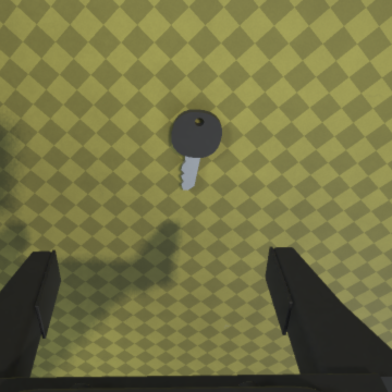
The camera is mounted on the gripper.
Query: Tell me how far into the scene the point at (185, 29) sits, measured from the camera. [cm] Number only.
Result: 17.1
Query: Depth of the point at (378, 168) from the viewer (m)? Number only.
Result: 0.209
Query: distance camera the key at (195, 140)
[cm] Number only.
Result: 19.4
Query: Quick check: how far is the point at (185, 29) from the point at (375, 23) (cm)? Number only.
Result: 7.2
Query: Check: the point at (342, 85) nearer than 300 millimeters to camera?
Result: Yes
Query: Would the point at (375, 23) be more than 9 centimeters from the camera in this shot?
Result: Yes
